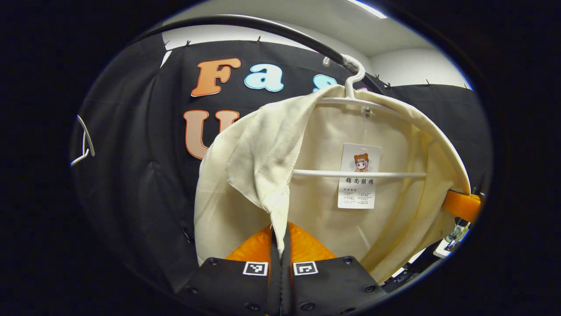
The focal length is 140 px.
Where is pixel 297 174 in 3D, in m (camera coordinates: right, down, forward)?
(0.020, 0.019, 0.152)

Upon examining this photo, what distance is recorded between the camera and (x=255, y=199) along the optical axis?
125 millimetres

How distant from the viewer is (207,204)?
0.596 feet

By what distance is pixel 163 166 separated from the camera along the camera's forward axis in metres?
0.646

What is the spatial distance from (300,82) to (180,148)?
88.0 centimetres

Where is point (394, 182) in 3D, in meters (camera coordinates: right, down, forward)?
(0.153, 0.036, 0.138)

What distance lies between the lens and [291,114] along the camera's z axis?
0.451 ft

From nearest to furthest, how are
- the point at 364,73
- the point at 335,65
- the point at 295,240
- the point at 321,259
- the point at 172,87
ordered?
the point at 321,259
the point at 295,240
the point at 364,73
the point at 172,87
the point at 335,65

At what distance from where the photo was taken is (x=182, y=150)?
2.234 feet

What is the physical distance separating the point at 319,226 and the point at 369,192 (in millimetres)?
80

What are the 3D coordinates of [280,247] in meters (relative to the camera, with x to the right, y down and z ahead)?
(0.000, 0.078, 0.089)

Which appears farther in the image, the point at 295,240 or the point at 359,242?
the point at 359,242

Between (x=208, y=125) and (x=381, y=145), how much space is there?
30.32 inches

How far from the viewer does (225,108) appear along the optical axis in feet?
2.242

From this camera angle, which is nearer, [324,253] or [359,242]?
[324,253]

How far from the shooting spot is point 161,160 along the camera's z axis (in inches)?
24.94

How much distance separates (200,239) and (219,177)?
0.139 m

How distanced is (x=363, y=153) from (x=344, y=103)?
2.82 inches

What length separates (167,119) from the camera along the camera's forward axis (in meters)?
0.615

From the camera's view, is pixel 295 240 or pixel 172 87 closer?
pixel 295 240

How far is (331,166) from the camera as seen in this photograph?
155mm

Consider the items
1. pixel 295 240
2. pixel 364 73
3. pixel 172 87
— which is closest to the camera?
pixel 295 240

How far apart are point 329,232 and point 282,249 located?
0.312ft
